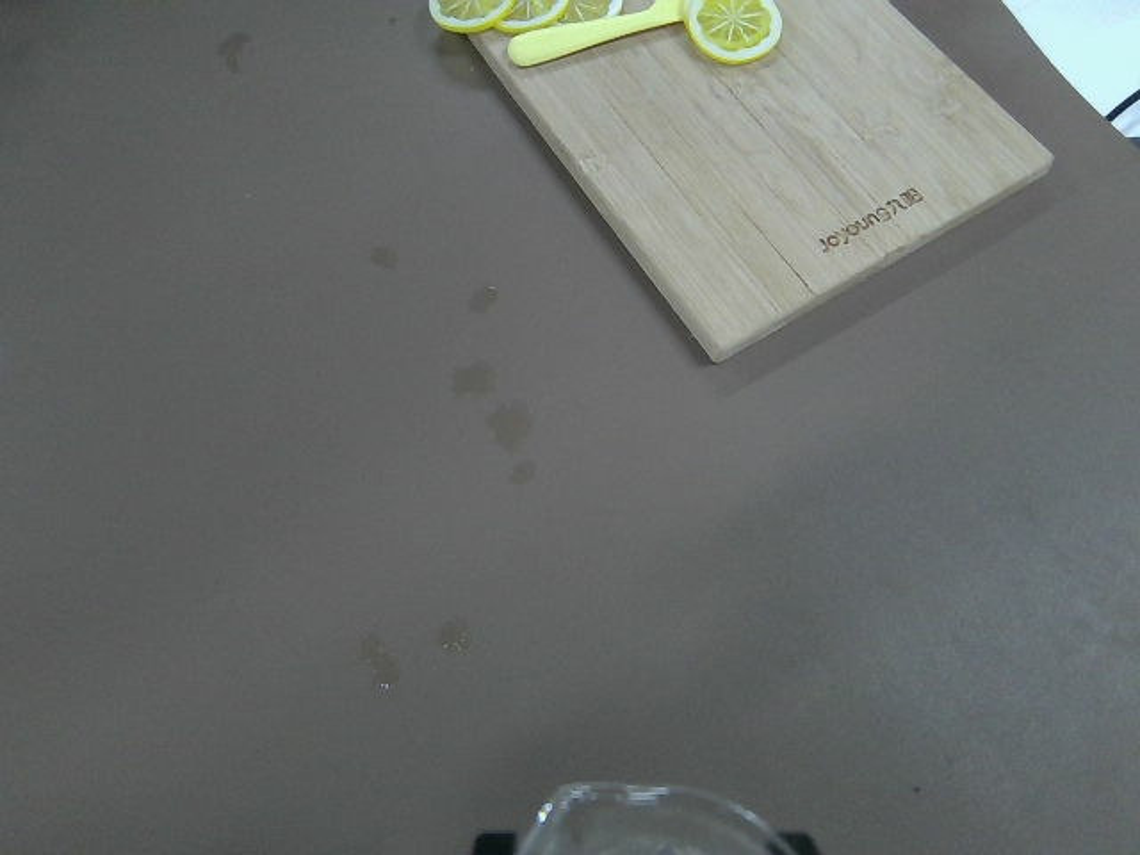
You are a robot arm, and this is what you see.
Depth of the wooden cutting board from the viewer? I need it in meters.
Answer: 0.476 meters.
